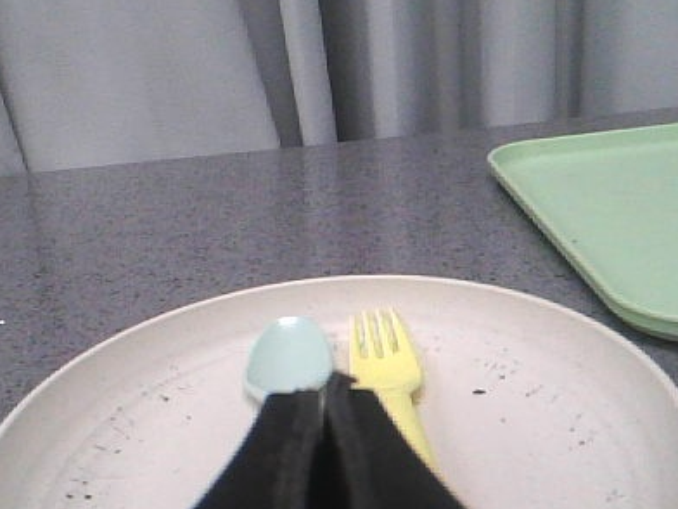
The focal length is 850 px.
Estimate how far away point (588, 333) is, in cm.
28.1
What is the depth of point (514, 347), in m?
0.304
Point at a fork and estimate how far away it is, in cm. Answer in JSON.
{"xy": [386, 364], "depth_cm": 30.5}
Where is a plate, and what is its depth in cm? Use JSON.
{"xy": [561, 426], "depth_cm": 27.0}
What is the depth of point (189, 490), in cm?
26.1
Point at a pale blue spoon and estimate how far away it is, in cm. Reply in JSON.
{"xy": [286, 357], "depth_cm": 31.3}
